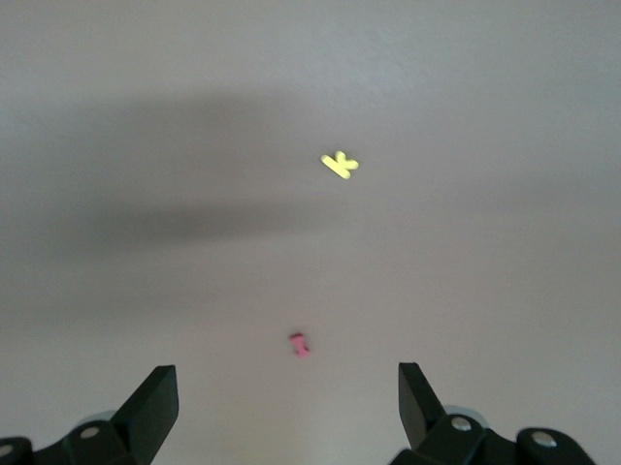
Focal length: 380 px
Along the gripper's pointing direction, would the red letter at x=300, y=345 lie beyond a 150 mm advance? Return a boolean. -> True
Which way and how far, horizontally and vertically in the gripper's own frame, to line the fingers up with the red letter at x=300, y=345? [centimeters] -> 0.2 cm left, then 11.7 cm down.
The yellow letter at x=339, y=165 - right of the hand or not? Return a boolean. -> True
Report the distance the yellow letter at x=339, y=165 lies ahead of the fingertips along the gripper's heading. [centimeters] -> 24.6 cm.
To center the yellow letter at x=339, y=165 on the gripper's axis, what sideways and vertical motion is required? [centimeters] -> 4.1 cm right, then 10.5 cm up.
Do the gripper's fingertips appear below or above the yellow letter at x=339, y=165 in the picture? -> Below.
